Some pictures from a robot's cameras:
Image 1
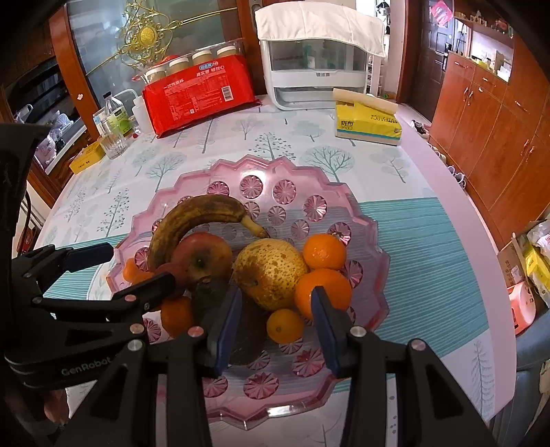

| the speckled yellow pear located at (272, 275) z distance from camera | 16.6cm |
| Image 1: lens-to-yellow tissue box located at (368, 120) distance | 32.5cm |
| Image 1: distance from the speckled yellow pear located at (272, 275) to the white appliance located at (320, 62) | 47.6cm |
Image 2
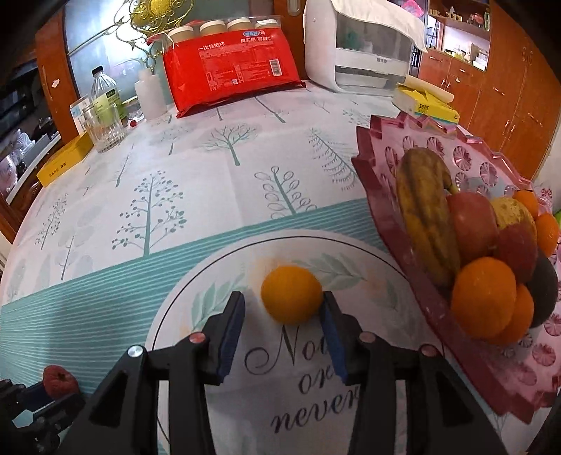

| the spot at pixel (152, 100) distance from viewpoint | 33.9cm |
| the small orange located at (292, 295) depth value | 10.5cm |
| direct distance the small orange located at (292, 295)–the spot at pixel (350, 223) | 8.7cm |
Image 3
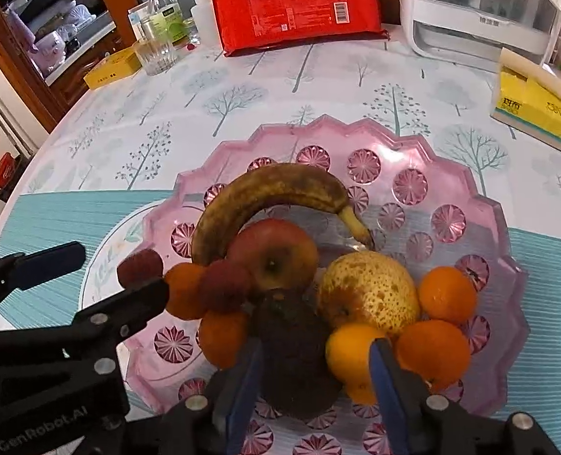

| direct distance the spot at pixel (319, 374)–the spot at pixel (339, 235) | 12.0cm |
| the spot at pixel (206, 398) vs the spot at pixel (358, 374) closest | The spot at pixel (206, 398) |
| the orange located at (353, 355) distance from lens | 13.6cm |
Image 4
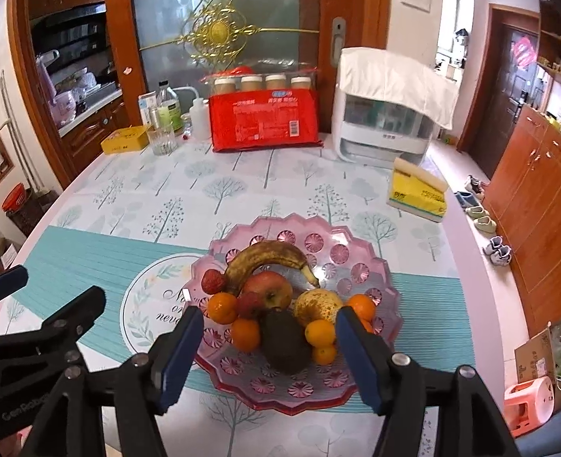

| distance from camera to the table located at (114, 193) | 53.0cm |
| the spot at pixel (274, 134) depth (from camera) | 61.1cm |
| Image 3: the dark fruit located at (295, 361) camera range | 14.7cm |
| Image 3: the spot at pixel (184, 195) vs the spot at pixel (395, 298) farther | The spot at pixel (184, 195) |
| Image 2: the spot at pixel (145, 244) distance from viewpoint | 15.6cm |
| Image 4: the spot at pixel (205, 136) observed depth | 69.7cm |
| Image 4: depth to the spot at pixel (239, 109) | 56.8cm |
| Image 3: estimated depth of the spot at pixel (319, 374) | 14.5cm |
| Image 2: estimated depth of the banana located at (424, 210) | 9.3cm |
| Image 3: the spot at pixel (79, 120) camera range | 54.3cm |
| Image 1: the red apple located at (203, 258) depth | 18.7cm |
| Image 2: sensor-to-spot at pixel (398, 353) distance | 6.9cm |
